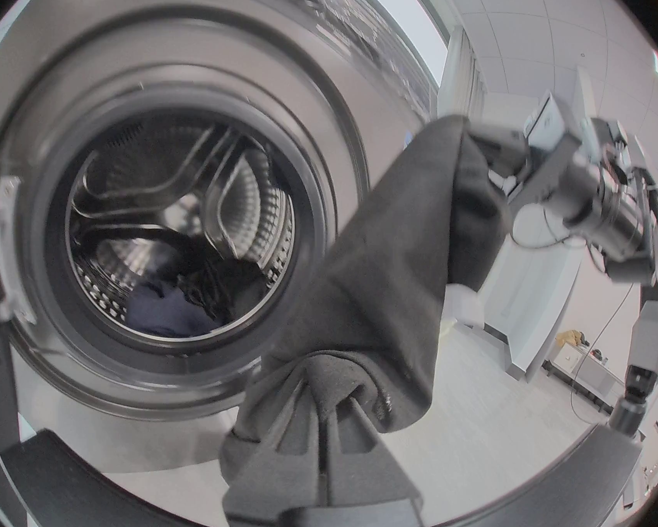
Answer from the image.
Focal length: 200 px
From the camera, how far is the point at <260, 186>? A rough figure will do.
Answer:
About 48 cm.
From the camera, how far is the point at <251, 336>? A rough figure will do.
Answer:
About 28 cm.
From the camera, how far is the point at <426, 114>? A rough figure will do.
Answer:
About 25 cm.
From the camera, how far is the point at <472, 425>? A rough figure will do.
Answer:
About 59 cm.
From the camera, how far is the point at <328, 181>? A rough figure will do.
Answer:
About 22 cm.
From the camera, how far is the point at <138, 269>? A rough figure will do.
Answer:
About 33 cm.
